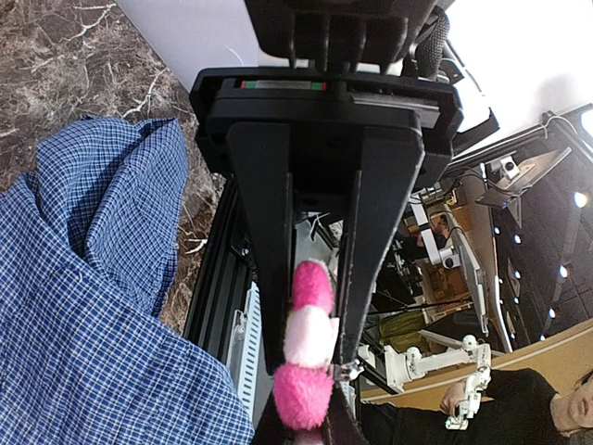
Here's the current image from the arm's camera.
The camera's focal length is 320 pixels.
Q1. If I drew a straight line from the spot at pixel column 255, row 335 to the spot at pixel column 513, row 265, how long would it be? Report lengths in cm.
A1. 565.2 cm

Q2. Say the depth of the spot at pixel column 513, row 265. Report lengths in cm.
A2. 455.7 cm

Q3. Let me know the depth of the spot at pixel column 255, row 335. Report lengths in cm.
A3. 50.5 cm

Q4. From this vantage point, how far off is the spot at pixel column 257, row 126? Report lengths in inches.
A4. 3.8 in

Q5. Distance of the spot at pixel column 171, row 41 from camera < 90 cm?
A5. yes

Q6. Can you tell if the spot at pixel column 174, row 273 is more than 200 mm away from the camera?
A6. yes

